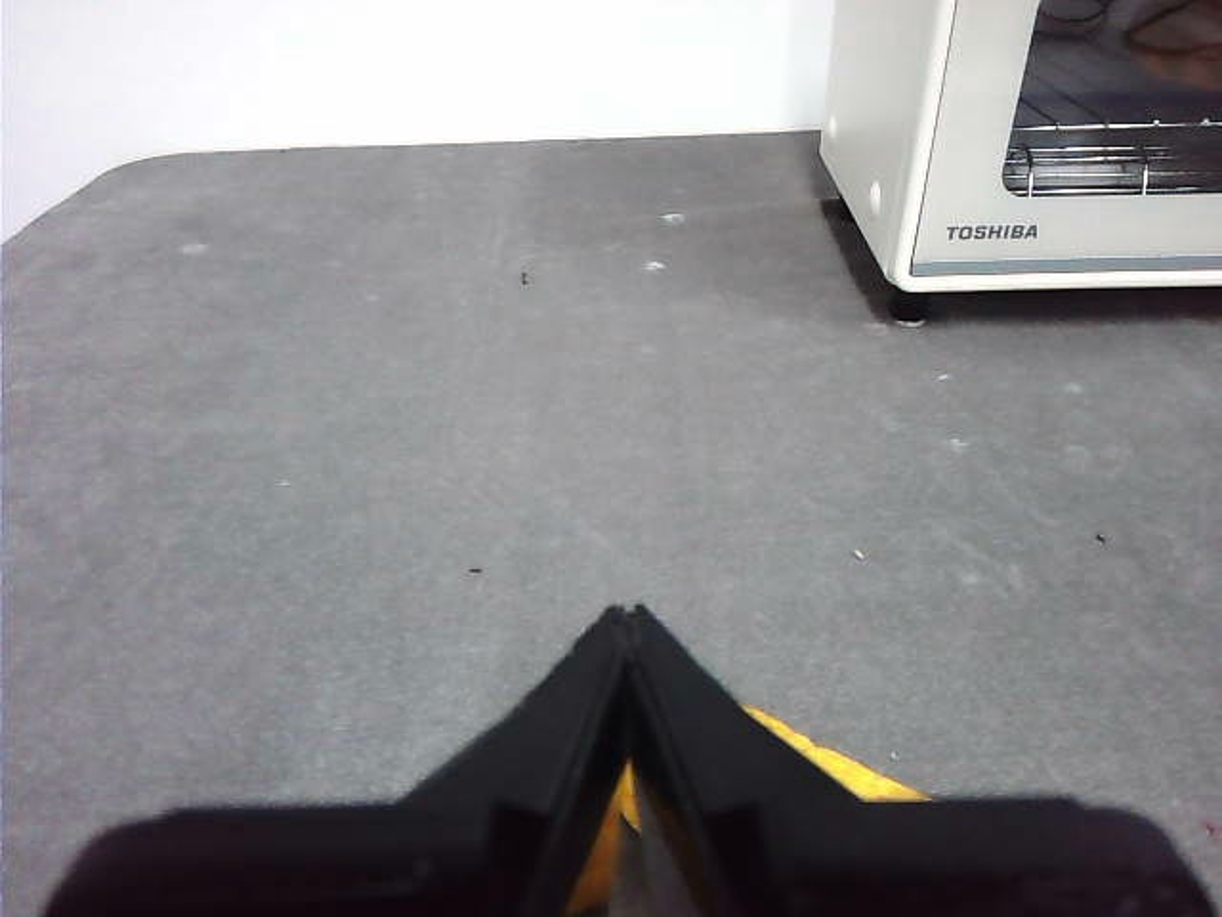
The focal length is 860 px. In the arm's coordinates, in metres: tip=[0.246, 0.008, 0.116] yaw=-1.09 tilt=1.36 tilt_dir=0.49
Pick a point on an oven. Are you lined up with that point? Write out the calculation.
Oven: pixel (1070, 155)
Where the gripper would land if it went straight down: below the picture
Offset right in the picture ≈ 0.194 m
Offset up in the picture ≈ 0.304 m
Picture right, in the arm's axes = (cos(yaw), sin(yaw)) = (cos(-1.09), sin(-1.09)) = (0.462, -0.887)
Picture up, in the arm's axes = (-sin(yaw), cos(yaw)) = (0.887, 0.462)
Move = offset right * picture right + offset up * picture up = 0.194 * (0.462, -0.887) + 0.304 * (0.887, 0.462) = (0.359, -0.032) m
New position = tip + move = (0.246, 0.008) + (0.359, -0.032) = (0.605, -0.024) m
Distance to move = sqrt(0.359^2 + (-0.032)^2) = 0.360 m
Lined up (within 0.02 m)? 0.360 >= 0.02, so no
